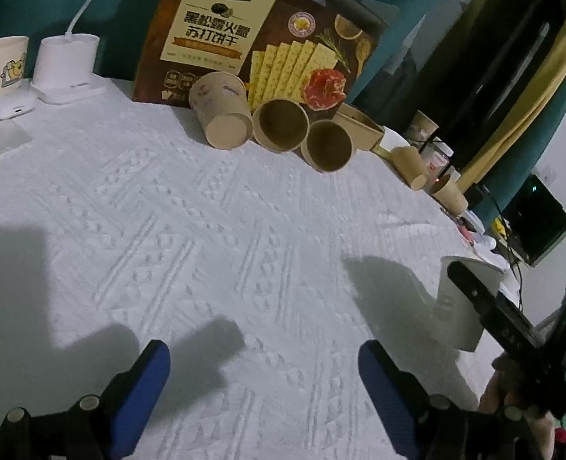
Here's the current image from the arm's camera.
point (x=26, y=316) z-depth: 10.1 cm
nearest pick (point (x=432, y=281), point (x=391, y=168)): Point (x=432, y=281)
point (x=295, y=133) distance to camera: 37.0 cm
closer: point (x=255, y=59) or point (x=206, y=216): Point (x=206, y=216)
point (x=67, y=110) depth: 23.9 cm
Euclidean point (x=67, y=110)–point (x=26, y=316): 25.8 cm
